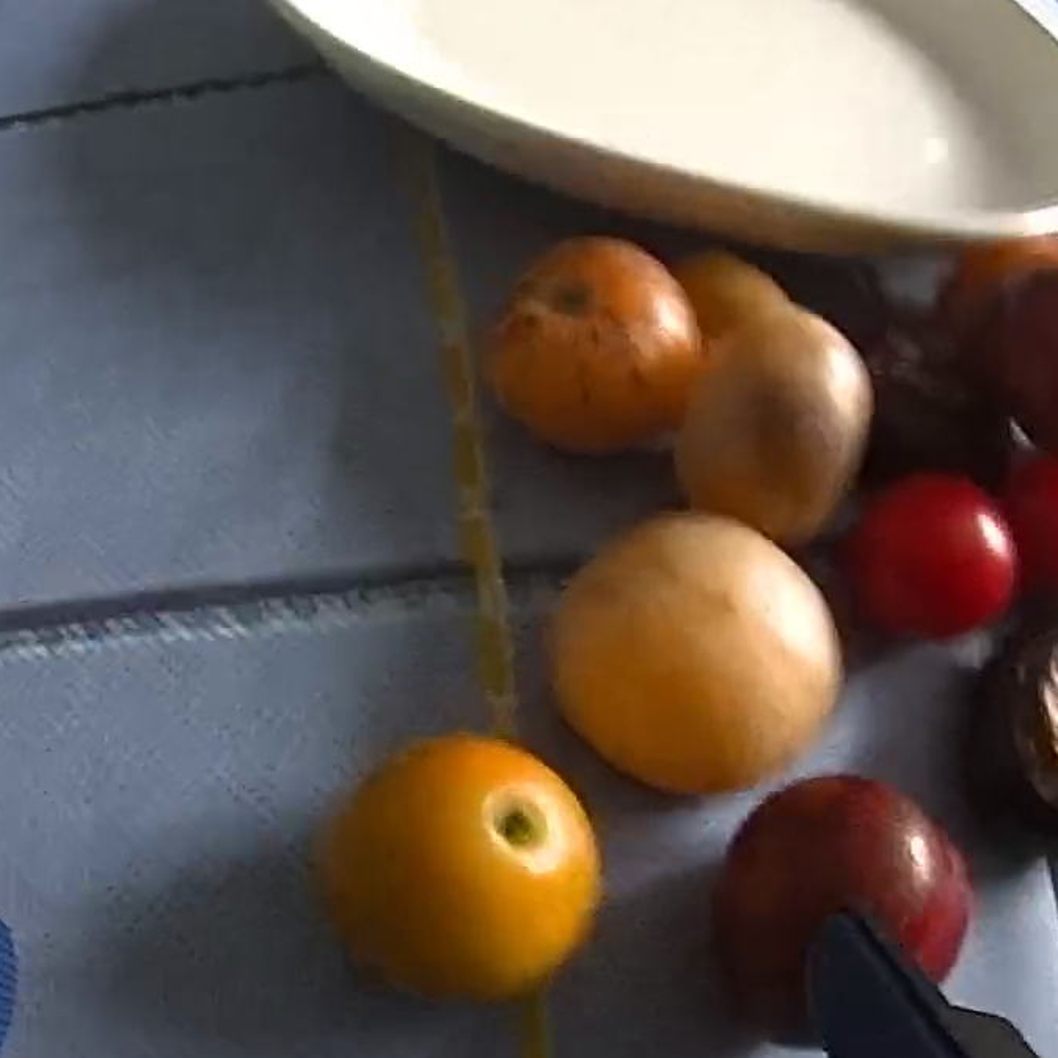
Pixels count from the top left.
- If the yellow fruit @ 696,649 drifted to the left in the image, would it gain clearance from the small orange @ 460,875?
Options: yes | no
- no
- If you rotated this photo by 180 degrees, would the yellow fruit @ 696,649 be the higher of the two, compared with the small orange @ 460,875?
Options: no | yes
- no
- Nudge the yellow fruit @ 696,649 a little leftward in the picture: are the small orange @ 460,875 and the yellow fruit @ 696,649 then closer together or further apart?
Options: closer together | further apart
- closer together
